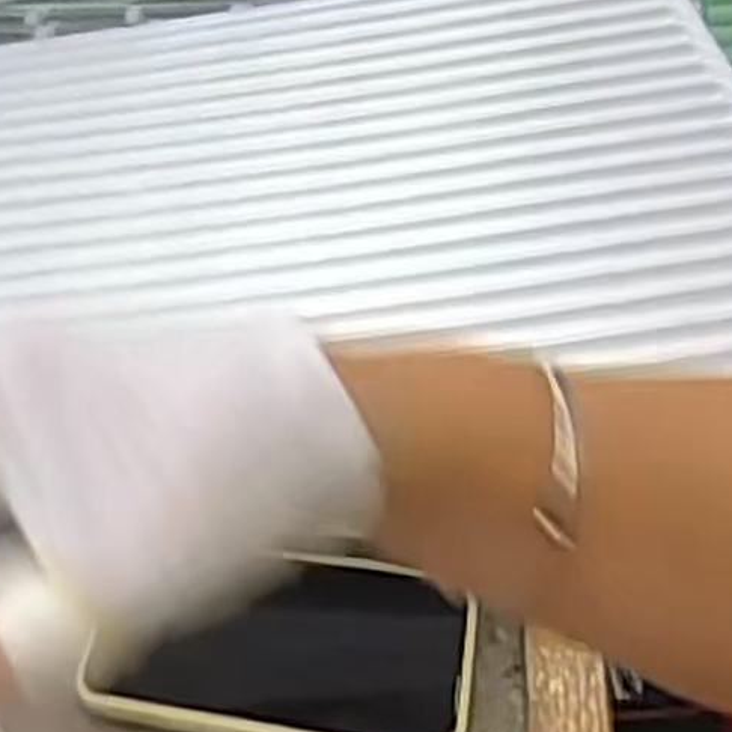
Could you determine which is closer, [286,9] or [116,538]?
[116,538]

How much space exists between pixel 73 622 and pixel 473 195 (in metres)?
0.349

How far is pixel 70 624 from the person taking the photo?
20.9 centimetres

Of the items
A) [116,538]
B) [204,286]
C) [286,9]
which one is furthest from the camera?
[286,9]

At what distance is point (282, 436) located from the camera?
0.231m

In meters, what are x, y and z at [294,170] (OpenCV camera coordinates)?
(-0.034, -0.094, 0.545)

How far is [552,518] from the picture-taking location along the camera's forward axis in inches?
11.09

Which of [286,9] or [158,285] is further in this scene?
[286,9]

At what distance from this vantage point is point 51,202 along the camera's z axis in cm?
53.4

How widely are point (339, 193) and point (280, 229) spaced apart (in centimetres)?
3.7

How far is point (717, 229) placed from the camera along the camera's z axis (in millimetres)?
491

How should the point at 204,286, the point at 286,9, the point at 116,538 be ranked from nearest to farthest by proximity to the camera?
1. the point at 116,538
2. the point at 204,286
3. the point at 286,9

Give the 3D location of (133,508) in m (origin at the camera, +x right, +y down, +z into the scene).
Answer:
(-0.043, 0.026, 0.215)

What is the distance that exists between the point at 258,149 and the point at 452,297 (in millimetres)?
144

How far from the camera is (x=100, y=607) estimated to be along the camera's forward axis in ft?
0.692

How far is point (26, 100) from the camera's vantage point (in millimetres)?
595

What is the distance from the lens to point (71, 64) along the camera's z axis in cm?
61.7

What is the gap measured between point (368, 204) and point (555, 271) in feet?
0.308

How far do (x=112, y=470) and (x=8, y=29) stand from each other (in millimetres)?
532

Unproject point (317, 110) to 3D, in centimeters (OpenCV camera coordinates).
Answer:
(-2.5, -13.0, 57.4)

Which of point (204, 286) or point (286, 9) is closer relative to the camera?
point (204, 286)

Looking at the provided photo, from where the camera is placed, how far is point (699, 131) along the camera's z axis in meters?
0.539

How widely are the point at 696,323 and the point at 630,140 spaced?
0.122 meters
